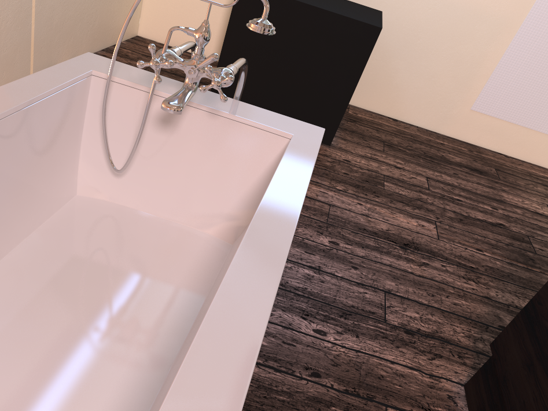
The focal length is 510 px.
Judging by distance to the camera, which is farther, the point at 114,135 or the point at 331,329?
the point at 331,329

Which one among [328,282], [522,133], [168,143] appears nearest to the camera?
[168,143]

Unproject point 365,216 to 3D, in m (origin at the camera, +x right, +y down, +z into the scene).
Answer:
(0.48, 0.06, 2.70)

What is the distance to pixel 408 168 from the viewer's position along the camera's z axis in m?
3.48

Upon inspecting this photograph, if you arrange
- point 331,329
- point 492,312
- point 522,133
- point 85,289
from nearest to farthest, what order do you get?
1. point 85,289
2. point 331,329
3. point 492,312
4. point 522,133

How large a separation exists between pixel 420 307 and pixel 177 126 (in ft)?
4.16

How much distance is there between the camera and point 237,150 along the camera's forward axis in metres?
1.56

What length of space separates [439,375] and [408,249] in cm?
81

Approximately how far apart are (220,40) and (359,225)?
96.2 inches

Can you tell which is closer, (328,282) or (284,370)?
(284,370)

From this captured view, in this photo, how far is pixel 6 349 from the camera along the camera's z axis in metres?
1.06

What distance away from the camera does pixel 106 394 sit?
1.04 metres

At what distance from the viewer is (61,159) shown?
1.50 m

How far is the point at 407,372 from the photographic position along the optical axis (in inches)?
70.6

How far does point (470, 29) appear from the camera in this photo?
13.0 feet

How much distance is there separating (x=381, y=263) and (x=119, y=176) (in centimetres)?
127

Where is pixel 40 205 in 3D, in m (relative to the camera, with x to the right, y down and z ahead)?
(-0.66, 0.00, 1.43)

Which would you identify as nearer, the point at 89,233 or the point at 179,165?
the point at 89,233

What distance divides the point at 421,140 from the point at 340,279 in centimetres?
228

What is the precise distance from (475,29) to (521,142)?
1.03 meters

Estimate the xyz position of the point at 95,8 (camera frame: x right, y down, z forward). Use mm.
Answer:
(-1217, -1339, 3552)

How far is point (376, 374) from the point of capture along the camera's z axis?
174 cm

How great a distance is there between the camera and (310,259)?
221 centimetres
